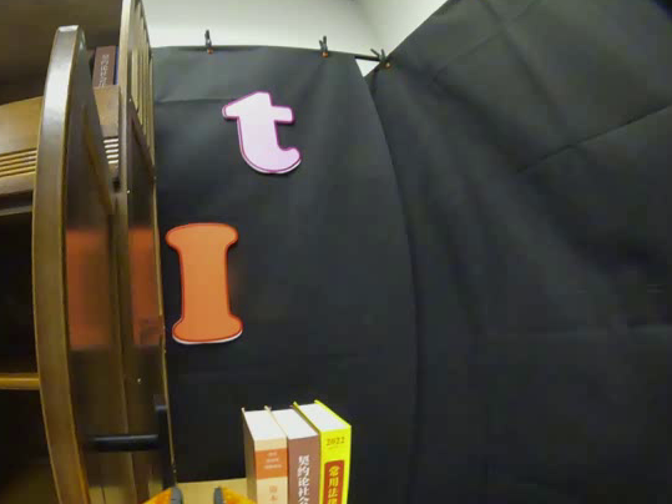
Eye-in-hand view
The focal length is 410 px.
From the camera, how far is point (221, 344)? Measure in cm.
89.8 cm
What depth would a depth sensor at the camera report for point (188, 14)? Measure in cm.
159.6 cm
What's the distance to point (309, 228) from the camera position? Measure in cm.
104.9 cm
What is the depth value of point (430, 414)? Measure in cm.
98.4 cm
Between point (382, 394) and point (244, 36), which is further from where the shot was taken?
point (244, 36)
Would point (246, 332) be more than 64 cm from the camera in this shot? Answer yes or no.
yes
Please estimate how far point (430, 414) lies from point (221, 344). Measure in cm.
60.5 cm
